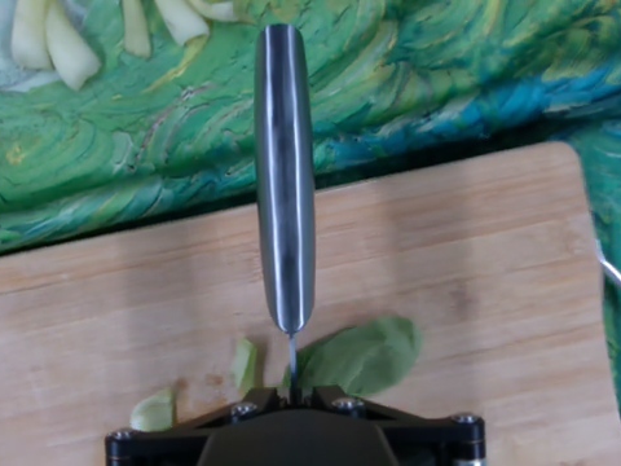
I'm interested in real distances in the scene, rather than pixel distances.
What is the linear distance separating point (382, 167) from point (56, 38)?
18.2 cm

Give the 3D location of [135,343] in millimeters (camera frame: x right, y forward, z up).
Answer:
(-88, 291, -56)

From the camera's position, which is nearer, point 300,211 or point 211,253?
point 300,211

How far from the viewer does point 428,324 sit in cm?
29.4

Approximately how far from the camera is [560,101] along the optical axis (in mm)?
282

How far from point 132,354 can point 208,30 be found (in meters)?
0.17

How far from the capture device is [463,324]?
11.60 inches

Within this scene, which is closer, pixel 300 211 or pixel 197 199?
pixel 300 211

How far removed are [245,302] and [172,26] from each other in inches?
5.84

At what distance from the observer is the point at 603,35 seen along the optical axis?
296 millimetres

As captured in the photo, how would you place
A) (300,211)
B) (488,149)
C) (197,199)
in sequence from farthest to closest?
(488,149) > (197,199) > (300,211)

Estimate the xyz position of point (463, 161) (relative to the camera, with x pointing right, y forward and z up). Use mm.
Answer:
(77, 295, 36)

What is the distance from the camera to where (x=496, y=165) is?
0.967ft

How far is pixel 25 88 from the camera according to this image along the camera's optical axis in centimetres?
30.5

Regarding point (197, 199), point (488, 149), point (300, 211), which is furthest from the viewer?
point (488, 149)

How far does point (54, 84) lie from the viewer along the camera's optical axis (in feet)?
1.00

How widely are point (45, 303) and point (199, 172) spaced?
10.2cm

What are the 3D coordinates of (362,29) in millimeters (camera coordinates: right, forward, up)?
(27, 307, 106)

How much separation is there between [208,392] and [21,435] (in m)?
0.10

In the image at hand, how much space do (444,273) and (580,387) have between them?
0.295 ft

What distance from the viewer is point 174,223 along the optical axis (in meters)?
0.29

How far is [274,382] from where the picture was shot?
293mm
